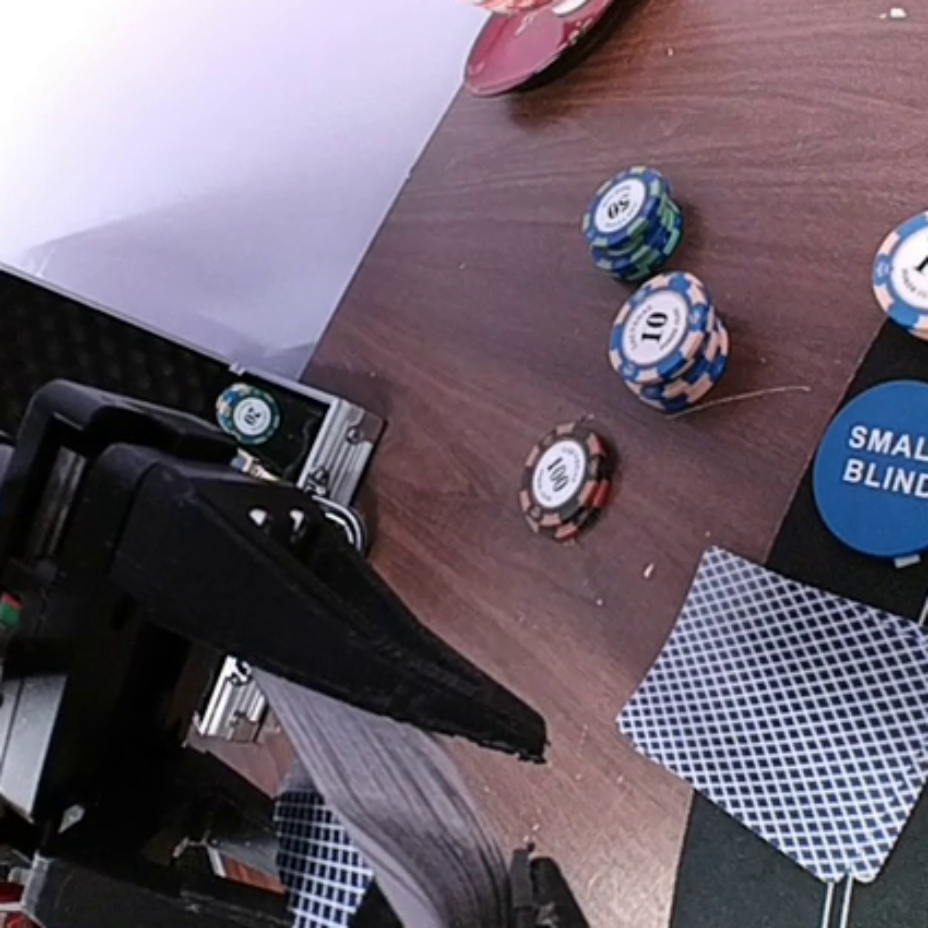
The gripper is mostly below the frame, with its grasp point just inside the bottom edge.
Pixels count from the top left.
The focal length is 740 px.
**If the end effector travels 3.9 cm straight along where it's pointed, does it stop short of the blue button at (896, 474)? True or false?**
True.

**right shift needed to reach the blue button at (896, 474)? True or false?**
True.

